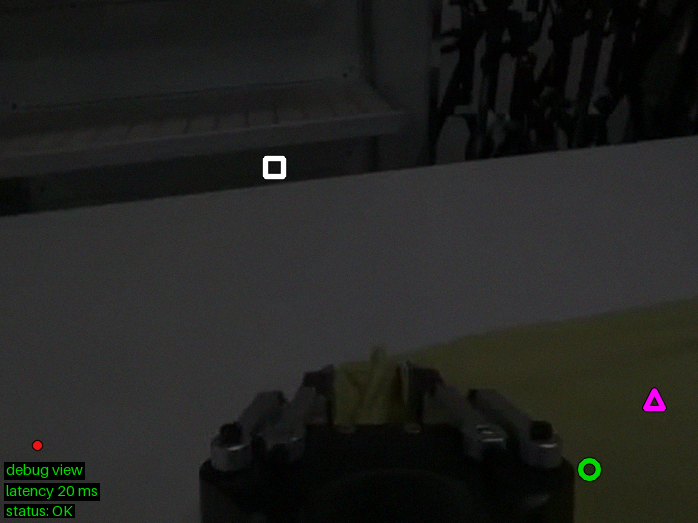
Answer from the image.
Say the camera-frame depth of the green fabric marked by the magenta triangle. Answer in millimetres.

The green fabric marked by the magenta triangle sits about 232 mm away.

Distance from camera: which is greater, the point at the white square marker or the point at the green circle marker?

I think the point at the white square marker.

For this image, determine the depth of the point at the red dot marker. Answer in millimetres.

Maybe 216 mm.

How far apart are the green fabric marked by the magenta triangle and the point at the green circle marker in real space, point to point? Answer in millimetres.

Somewhere around 58 mm.

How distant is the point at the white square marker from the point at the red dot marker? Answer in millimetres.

They're about 1027 mm apart.

